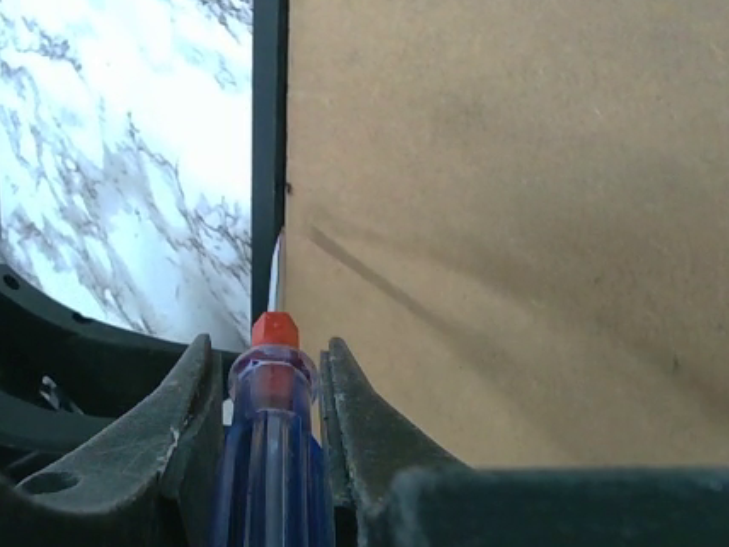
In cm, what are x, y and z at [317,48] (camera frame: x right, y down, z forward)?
(-1.6, -7.4, 21.7)

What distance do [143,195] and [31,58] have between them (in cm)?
17.0

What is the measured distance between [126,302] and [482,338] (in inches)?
10.95

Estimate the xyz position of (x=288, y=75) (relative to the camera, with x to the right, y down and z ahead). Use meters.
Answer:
(-0.027, -0.069, 0.231)

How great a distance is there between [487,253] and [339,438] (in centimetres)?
10.4

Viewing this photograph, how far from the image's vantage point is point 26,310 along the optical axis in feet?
0.844

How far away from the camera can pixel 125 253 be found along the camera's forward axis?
1.266 feet

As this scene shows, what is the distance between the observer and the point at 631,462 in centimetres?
16.6

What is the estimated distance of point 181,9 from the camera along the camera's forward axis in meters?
0.284

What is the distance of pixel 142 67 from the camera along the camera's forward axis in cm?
32.1

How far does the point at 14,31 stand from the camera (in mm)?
447

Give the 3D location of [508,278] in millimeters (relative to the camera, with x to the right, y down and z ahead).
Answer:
(38, 1, 180)

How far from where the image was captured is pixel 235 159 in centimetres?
27.9

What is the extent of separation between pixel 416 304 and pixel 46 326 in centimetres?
15.6

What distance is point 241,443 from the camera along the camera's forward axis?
0.333 ft

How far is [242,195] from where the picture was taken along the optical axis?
28.1 centimetres

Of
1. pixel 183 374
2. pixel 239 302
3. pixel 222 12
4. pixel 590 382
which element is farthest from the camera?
pixel 239 302

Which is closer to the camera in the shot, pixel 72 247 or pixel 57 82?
pixel 57 82

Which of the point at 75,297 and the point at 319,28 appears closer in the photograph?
the point at 319,28

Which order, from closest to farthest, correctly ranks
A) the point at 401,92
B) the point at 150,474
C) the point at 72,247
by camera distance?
the point at 150,474
the point at 401,92
the point at 72,247

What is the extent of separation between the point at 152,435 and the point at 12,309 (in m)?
0.202

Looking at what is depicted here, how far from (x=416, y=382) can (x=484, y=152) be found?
7.7 cm

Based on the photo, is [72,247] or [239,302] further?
[72,247]
